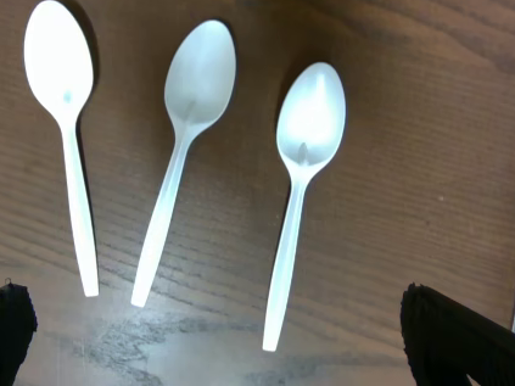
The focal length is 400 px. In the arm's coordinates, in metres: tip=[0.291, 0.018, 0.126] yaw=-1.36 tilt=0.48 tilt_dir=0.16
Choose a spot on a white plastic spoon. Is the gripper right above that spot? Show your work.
White plastic spoon: at (56, 52)
Spot straight below the gripper: (204, 229)
Error right in the picture ≈ -0.084 m
Error up in the picture ≈ 0.100 m
Picture right, in the arm's axes = (cos(yaw), sin(yaw)) = (cos(-1.36), sin(-1.36)) = (0.209, -0.978)
Picture up, in the arm's axes = (-sin(yaw), cos(yaw)) = (0.978, 0.209)
Move = error right × picture right + error up × picture up = -0.084 × (0.209, -0.978) + 0.100 × (0.978, 0.209) = (0.080, 0.103) m
Target = tip + move = (0.291, 0.018) + (0.080, 0.103) = (0.371, 0.121) m
Length of the move = √(0.080² + 0.103²) = 0.130 m
Lined up (within 0.02 m)? 0.130 ≥ 0.02, so no
